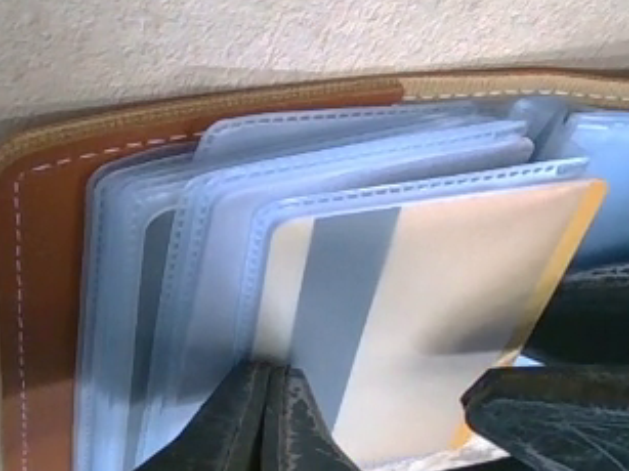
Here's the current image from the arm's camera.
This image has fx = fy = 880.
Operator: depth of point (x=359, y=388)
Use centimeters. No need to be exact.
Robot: 16 centimeters
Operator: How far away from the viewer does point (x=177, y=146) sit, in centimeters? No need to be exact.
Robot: 11 centimeters
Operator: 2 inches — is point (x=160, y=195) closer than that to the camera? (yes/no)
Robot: no
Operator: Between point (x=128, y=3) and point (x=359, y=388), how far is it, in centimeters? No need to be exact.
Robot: 9 centimeters
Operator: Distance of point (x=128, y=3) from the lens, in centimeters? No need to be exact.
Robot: 10 centimeters
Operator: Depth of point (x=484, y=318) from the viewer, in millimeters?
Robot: 158 millimeters
